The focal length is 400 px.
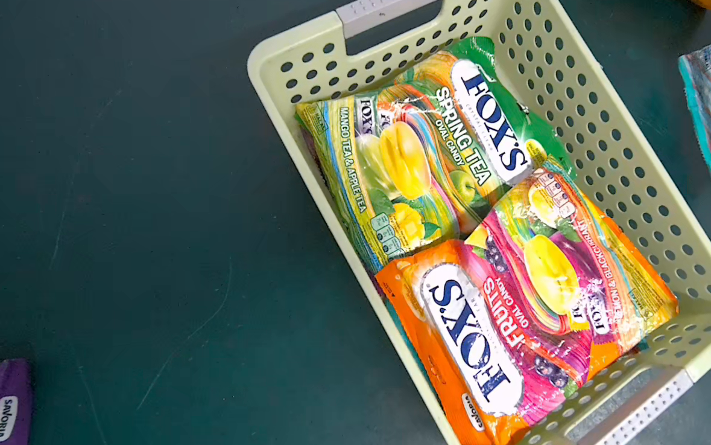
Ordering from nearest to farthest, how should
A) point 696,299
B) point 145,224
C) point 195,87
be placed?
point 696,299
point 145,224
point 195,87

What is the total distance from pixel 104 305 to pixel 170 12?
212 millimetres

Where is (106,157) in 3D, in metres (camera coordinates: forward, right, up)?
(0.330, -0.169, 0.041)

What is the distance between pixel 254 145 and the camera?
1.087 feet

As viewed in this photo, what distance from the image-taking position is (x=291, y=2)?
0.363 m

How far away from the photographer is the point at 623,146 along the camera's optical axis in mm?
254

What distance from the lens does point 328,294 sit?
11.89 inches

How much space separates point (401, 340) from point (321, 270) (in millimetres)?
108

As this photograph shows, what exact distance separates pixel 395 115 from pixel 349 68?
4.6 cm

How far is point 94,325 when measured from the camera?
30.1cm

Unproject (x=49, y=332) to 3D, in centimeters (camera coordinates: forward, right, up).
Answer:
(30.0, -19.1, -6.8)

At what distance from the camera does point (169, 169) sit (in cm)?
32.7

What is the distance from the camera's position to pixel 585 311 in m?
0.243

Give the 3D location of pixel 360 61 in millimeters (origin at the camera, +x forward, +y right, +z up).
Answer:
(302, 7, 106)

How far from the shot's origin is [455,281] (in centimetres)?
25.1

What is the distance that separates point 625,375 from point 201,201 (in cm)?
31.7

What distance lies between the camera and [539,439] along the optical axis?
23.6 centimetres

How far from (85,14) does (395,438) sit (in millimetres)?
370

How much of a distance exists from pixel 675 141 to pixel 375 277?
0.990 ft

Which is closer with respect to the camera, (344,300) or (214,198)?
(344,300)

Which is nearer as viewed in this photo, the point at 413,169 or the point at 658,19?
the point at 413,169

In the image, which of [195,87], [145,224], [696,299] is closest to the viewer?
[696,299]

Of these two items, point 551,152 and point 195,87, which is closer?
point 551,152
